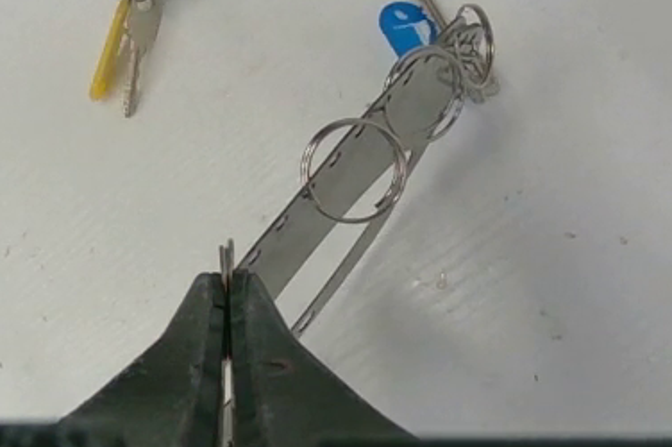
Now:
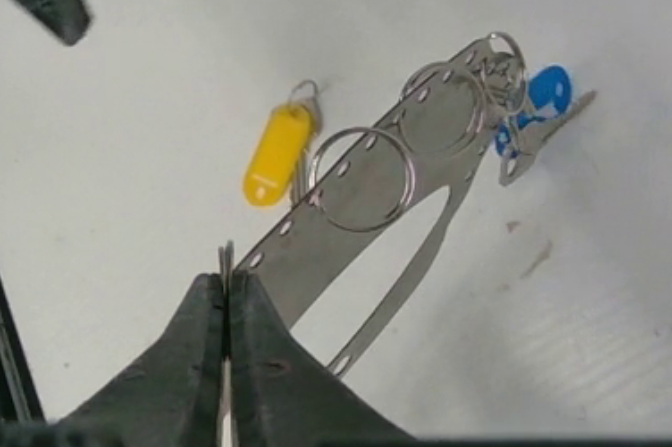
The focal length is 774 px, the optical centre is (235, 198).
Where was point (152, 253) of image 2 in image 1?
[4, 160]
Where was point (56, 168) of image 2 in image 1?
out of view
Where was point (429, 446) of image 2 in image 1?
on the gripper
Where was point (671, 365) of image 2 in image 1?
[516, 228]
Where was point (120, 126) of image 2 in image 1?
out of view
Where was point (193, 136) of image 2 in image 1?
[41, 35]
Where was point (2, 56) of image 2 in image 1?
out of view
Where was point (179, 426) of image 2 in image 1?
on the gripper
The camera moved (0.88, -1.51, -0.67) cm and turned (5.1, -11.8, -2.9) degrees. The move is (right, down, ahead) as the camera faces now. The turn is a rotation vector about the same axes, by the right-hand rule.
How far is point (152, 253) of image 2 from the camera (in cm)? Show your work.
Match in image 1: (4, 160)
Lens distortion: small
Without the rotation = (4, 160) rotated by (-5.1, 11.8, 2.9) degrees = (170, 222)
Parallax in y = 222 − 253 = -31 px
Pixels from centre = 222 − 198 = 24 px
Depth = (focal length × move down − pixels from centre × move ahead) / parallax = (774 × (-1.51) − 24 × (-0.67)) / (-31) = (-1168.74 − (-16.08)) / (-31) = -1152.66 / (-31) = 37.2 cm
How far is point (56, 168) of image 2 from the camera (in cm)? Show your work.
Match in image 1: out of view, so can't triangulate
Depth by eye ≈ 41.9 cm
